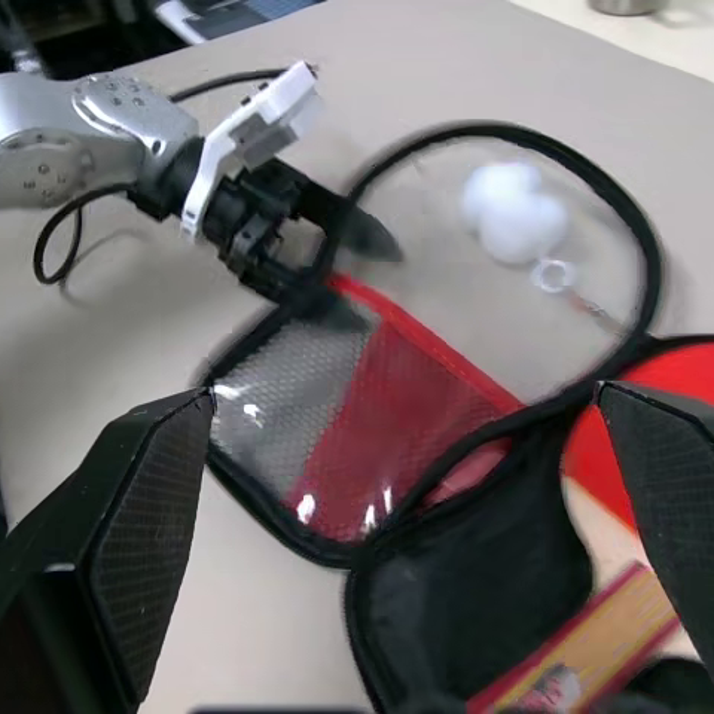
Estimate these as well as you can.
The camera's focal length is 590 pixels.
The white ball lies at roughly 14.0 in from the camera.
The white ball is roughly 2.1 in across.
